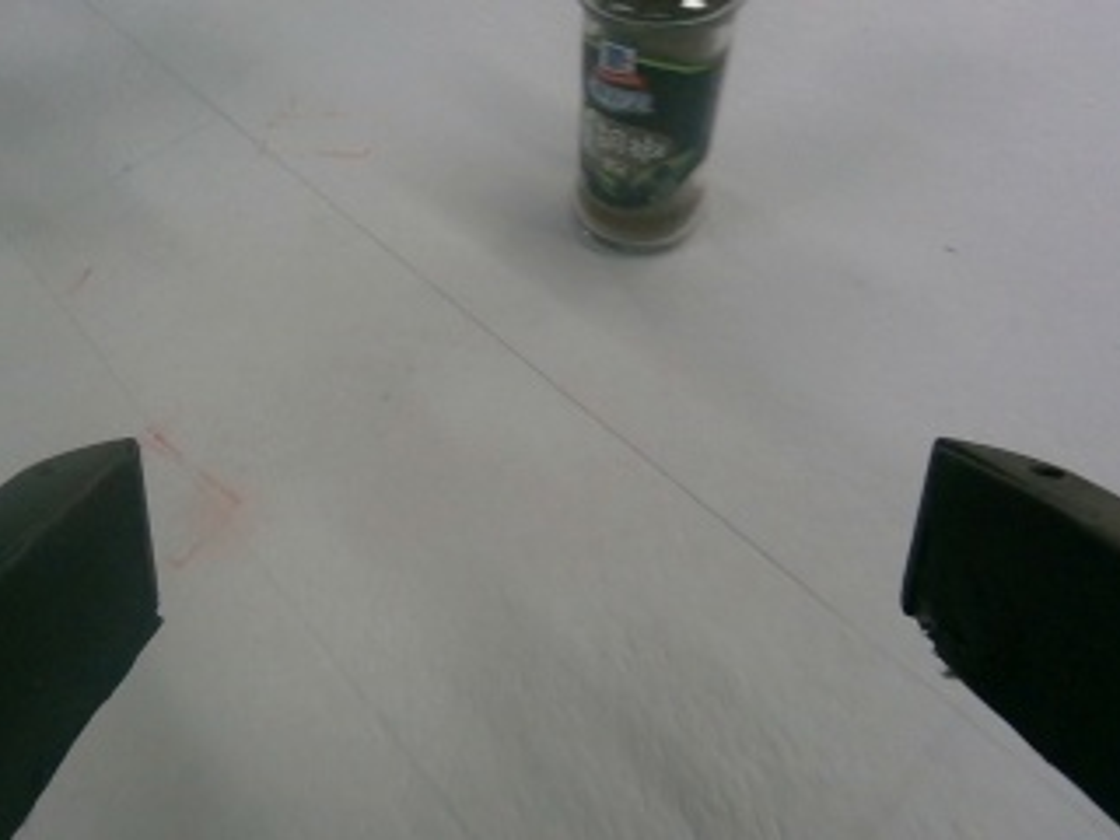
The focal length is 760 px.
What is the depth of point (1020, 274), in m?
0.216
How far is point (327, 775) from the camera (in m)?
0.167
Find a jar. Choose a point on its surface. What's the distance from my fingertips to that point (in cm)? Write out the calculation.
Where the fingertips would meet: at (517, 463), depth ≈ 11.2 cm
Jar: at (649, 124), depth ≈ 19.3 cm
Ahead = object depth − fingertip depth = 19.3 − 11.2 = 8.1 cm
Right of the fingertips ≈ 4.0 cm
Down from the fingertips ≈ -8.2 cm
Total distance = √(ahead² + right² + down²) = √(8.1² + 4.0² + (-8.2)²) = 12.2 cm
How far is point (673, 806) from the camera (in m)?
0.156
